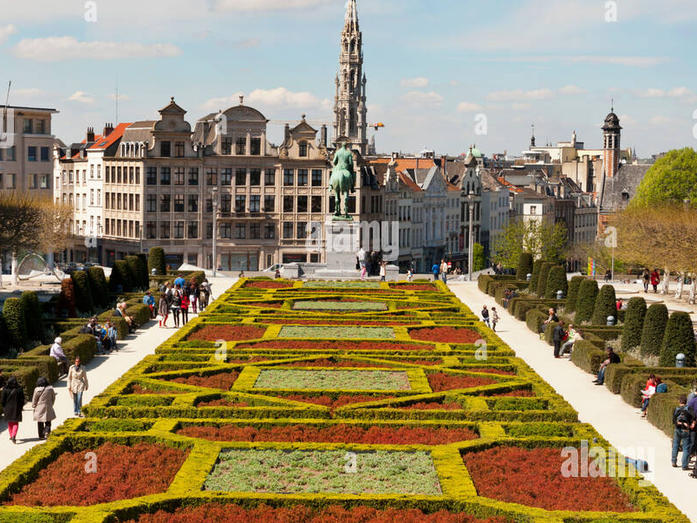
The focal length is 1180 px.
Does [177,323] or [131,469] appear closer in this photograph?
[131,469]

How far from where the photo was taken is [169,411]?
31427 mm

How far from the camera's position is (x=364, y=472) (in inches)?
1018

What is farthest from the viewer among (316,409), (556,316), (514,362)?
(556,316)

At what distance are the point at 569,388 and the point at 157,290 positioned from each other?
32378 millimetres

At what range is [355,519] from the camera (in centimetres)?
2162

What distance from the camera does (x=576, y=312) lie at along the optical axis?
56.3 m

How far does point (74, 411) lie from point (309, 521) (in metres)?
13.9

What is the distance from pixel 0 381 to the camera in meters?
34.8

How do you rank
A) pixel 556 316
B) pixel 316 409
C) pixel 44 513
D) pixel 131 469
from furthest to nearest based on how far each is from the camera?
pixel 556 316, pixel 316 409, pixel 131 469, pixel 44 513

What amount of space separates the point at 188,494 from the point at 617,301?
38386mm

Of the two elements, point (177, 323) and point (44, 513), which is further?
point (177, 323)

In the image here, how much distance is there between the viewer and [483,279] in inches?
3146

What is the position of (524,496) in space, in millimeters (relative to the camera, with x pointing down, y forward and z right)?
(4740, 23735, 3559)

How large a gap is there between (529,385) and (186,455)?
1334cm

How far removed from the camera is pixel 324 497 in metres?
22.7

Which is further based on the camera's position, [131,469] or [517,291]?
[517,291]

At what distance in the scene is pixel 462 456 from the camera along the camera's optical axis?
2760 cm

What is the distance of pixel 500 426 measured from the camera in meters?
30.2

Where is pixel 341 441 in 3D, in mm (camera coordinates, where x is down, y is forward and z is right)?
(4426, 28907, -180)

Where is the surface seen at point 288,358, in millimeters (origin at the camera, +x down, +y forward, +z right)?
(3457, 41960, -2143)

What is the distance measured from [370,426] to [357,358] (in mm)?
11994

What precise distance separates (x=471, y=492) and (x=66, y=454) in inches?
385
